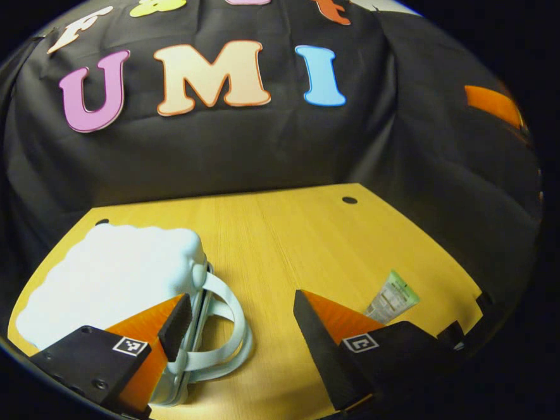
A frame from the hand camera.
The depth of the surface at <165, 103> is 39.4cm.
The distance from the surface at <308, 81> to the surface at <178, 157> is 46.4cm.
The surface at <227, 142> sits 52.3cm from the camera.
The distance separating the surface at <131, 190> and the surface at <165, 103> is roughly 32.7cm.
In this image, the depth of the surface at <153, 79> is roughly 34.3cm.
Comparing the surface at <374, 123> and the surface at <178, 157>, the smaller distance from the camera belongs to the surface at <178, 157>.
The surface at <227, 142> and the surface at <153, 79> are 30.1cm apart.
